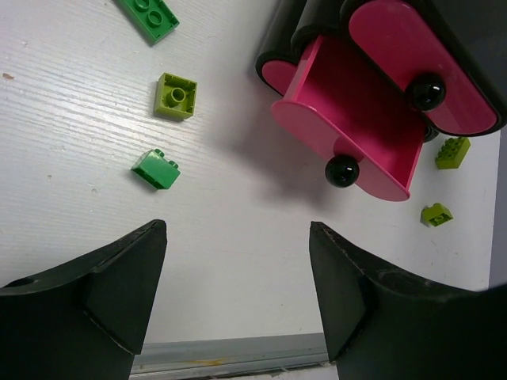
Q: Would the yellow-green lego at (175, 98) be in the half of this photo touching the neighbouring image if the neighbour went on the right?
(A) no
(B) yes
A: (A) no
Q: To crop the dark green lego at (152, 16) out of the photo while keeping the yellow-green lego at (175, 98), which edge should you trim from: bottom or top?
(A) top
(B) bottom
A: (A) top
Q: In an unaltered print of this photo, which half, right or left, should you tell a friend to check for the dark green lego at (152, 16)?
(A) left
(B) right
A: (A) left
